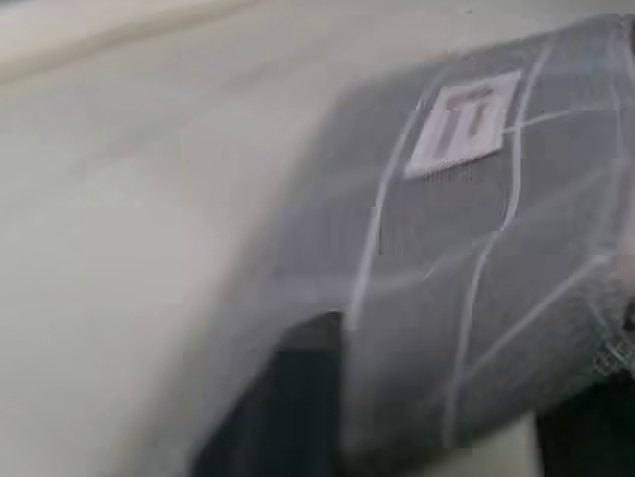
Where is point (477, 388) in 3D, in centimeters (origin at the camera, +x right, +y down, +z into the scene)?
(2.0, 1.9, 7.2)

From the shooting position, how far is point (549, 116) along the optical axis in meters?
0.136

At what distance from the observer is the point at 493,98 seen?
0.156 metres

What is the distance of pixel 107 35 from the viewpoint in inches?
15.08

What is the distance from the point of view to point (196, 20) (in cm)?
40.5

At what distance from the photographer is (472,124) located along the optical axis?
0.503 ft

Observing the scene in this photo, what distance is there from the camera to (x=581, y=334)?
0.066m

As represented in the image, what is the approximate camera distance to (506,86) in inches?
6.23

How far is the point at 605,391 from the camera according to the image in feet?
0.209

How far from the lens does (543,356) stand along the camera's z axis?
0.222 ft

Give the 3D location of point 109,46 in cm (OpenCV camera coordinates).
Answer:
(-12.6, -11.7, 38.6)

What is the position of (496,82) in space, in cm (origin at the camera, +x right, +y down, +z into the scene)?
(4.9, -4.3, 16.3)

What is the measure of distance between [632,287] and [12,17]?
0.387m

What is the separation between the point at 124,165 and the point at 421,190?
174 millimetres

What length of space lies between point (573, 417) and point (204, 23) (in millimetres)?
410
